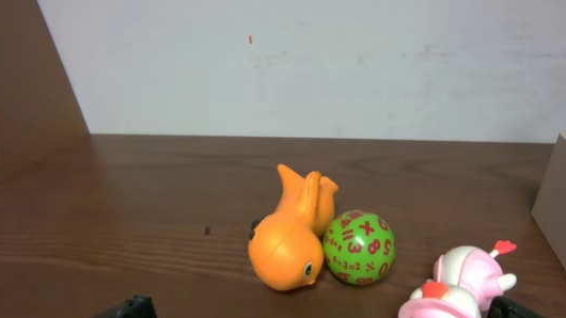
**Question:** If this photo were rotated 180 degrees, which would then sit nearer the top edge, the green ball or the pink-and-white toy @ (438, 316)?
[A] the green ball [B] the pink-and-white toy
**Answer:** [B]

**Question:** If the pink-and-white toy @ (438, 316) were slid right in the camera's view with the gripper held still, would the two get closer?
[A] yes [B] no
**Answer:** [B]

**Question:** Would a gripper entering from the left border of the photo reach the pink-and-white toy @ (438, 316) sooner than one entering from the right border?
[A] no [B] yes
**Answer:** [A]

